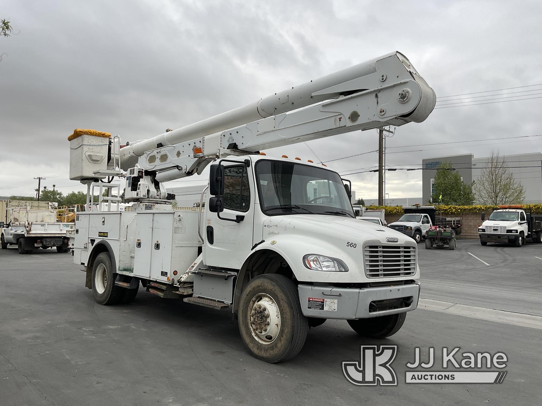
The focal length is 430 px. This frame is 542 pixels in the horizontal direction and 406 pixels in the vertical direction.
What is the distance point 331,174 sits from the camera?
21.7 feet

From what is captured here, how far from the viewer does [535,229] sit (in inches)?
1081

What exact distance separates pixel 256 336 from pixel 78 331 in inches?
115

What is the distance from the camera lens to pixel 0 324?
6727mm

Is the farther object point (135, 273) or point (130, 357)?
point (135, 273)

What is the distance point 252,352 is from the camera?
17.0 feet

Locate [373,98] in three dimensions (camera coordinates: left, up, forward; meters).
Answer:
(-1.28, 1.31, 5.36)

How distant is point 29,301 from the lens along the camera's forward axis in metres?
8.64

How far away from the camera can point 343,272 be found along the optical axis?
184 inches

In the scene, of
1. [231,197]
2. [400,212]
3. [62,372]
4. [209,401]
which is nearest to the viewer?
[209,401]

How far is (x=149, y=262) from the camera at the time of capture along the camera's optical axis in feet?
23.3

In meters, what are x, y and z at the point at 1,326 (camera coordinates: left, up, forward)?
(4.17, -1.90, 6.66)

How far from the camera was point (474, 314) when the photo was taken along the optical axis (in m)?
8.04

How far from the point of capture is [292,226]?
5.28 meters

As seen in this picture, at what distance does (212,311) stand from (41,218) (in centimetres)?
1842

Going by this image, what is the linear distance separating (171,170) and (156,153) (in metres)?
0.61

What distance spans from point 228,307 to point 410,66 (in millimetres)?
3973

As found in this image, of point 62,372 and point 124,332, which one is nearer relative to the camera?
point 62,372

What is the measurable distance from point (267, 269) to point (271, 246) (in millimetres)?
718

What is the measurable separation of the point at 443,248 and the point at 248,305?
22.6 metres

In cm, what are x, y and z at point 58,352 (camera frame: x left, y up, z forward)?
(264, -185, 534)

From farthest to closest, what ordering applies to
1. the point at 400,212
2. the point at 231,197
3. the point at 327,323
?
the point at 400,212 > the point at 327,323 > the point at 231,197

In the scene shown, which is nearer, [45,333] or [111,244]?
[45,333]
